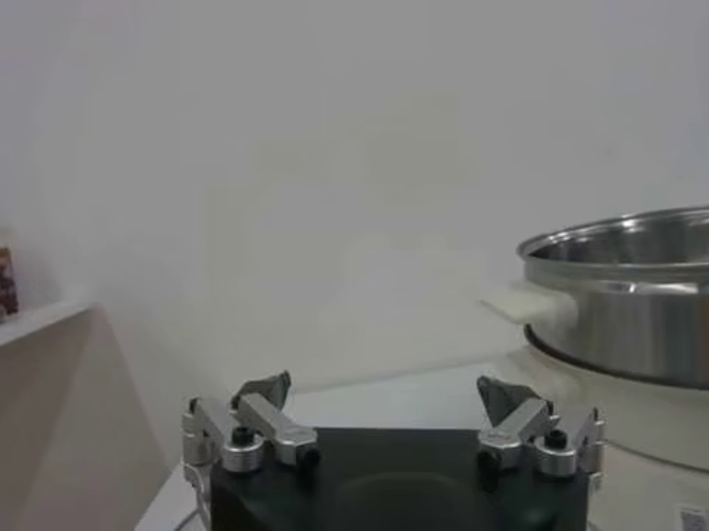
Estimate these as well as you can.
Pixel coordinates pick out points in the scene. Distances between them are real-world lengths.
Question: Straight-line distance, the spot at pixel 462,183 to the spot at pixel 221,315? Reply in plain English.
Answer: That's roughly 0.428 m.

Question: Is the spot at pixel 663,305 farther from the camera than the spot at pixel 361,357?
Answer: no

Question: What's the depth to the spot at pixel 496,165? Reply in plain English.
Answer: 0.716 m from the camera.

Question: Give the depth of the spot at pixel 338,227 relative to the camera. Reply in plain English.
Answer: About 0.732 m from the camera.

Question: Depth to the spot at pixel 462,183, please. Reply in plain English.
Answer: That's 0.722 m.

